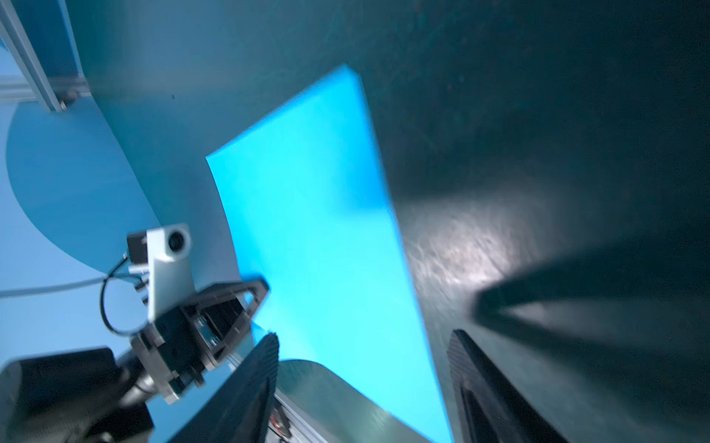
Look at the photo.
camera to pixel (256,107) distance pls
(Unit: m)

The camera is 0.144 m from pixel (256,107).

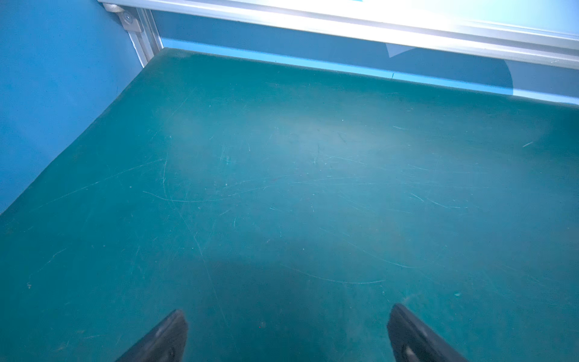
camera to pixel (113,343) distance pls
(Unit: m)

The camera is 0.130 m from pixel (113,343).

